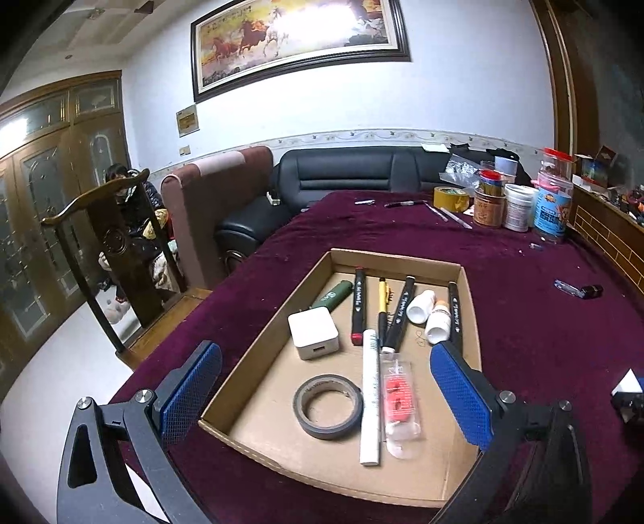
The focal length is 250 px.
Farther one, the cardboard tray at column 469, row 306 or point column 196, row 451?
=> the cardboard tray at column 469, row 306
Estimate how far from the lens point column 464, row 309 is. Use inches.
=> 9.9 in
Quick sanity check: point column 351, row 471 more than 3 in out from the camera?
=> yes
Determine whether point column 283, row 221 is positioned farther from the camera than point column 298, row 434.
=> yes
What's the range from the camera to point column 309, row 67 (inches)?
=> 53.3 in
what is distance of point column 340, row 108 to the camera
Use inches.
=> 59.3 in
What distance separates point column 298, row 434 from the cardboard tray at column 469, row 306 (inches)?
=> 8.6 in
